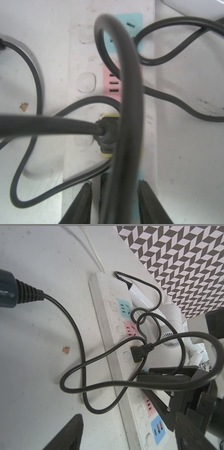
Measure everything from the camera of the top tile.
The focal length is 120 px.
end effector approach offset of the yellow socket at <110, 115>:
1.3 inches
